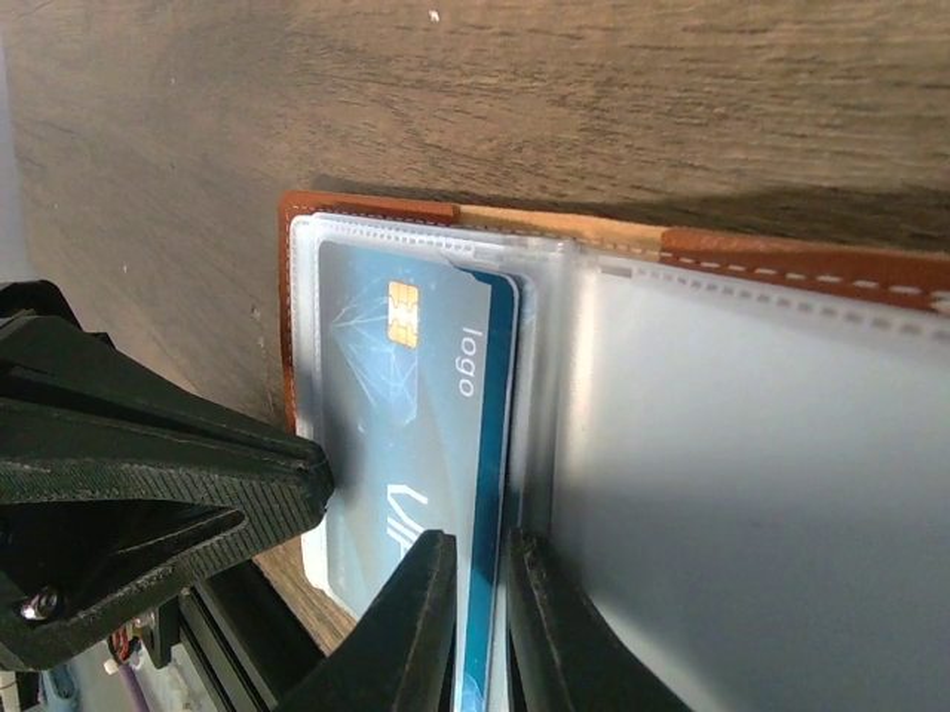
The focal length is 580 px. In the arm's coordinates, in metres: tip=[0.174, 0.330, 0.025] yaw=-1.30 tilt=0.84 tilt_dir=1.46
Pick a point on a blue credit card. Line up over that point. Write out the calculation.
Blue credit card: pixel (417, 333)
Going straight down, the gripper lands at: (490, 560)
Gap right in the image ≈ -0.016 m
Gap up in the image ≈ 0.038 m
Image right, in the arm's axes = (cos(yaw), sin(yaw)) = (cos(-1.30), sin(-1.30)) = (0.267, -0.964)
Image up, in the arm's axes = (-sin(yaw), cos(yaw)) = (0.964, 0.267)
Move = gap right · image right + gap up · image up = -0.016 · (0.267, -0.964) + 0.038 · (0.964, 0.267) = (0.032, 0.026) m
New position = tip + move = (0.174, 0.330) + (0.032, 0.026) = (0.206, 0.356) m
Length of the move = √(0.032² + 0.026²) = 0.041 m
Lined up before moving (within 0.02 m)? 0.041 ≥ 0.02, so no
